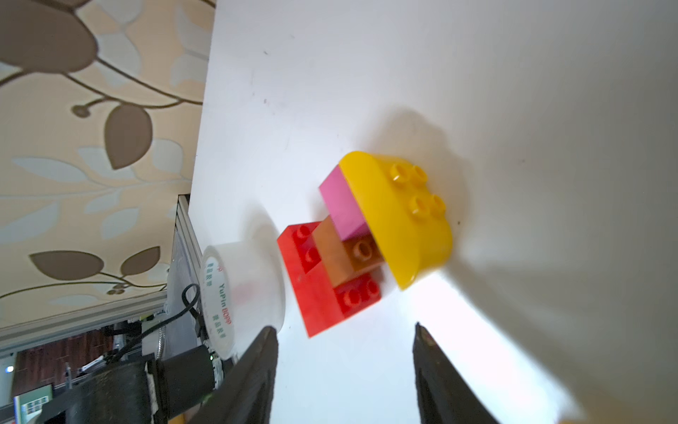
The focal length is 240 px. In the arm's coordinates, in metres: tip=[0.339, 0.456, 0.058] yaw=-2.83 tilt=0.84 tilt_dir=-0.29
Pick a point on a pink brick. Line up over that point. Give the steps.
Pink brick: pixel (343, 205)
Spot straight below the gripper: (399, 309)
Offset right in the picture ≈ -0.012 m
Offset up in the picture ≈ 0.051 m
Picture right, in the arm's axes = (cos(yaw), sin(yaw)) = (cos(-2.83), sin(-2.83)) = (-0.952, -0.307)
Picture up, in the arm's axes = (-sin(yaw), cos(yaw)) = (0.307, -0.952)
Move = offset right × picture right + offset up × picture up = -0.012 × (-0.952, -0.307) + 0.051 × (0.307, -0.952) = (0.027, -0.045) m
Target = tip + move = (0.339, 0.456) + (0.027, -0.045) = (0.366, 0.411) m
Distance to move = √(0.027² + (-0.045)²) = 0.052 m
Already lined up (within 0.02 m)? 0.052 ≥ 0.02, so no
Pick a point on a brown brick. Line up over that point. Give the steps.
Brown brick: pixel (345, 257)
Spot straight below the gripper: (399, 309)
Offset right in the picture ≈ -0.013 m
Offset up in the picture ≈ 0.028 m
Picture right, in the arm's axes = (cos(yaw), sin(yaw)) = (cos(-2.83), sin(-2.83)) = (-0.952, -0.307)
Picture up, in the arm's axes = (-sin(yaw), cos(yaw)) = (0.307, -0.952)
Move = offset right × picture right + offset up × picture up = -0.013 × (-0.952, -0.307) + 0.028 × (0.307, -0.952) = (0.021, -0.023) m
Target = tip + move = (0.339, 0.456) + (0.021, -0.023) = (0.360, 0.433) m
Distance to move = √(0.021² + (-0.023)²) = 0.031 m
Already lined up (within 0.02 m)? 0.031 ≥ 0.02, so no
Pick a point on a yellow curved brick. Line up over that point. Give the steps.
Yellow curved brick: pixel (399, 219)
Spot straight below the gripper: (399, 309)
Offset right in the picture ≈ 0.016 m
Offset up in the picture ≈ 0.046 m
Picture right, in the arm's axes = (cos(yaw), sin(yaw)) = (cos(-2.83), sin(-2.83)) = (-0.952, -0.307)
Picture up, in the arm's axes = (-sin(yaw), cos(yaw)) = (0.307, -0.952)
Move = offset right × picture right + offset up × picture up = 0.016 × (-0.952, -0.307) + 0.046 × (0.307, -0.952) = (-0.001, -0.049) m
Target = tip + move = (0.339, 0.456) + (-0.001, -0.049) = (0.338, 0.407) m
Distance to move = √((-0.001)² + (-0.049)²) = 0.049 m
Already lined up (within 0.02 m)? 0.049 ≥ 0.02, so no
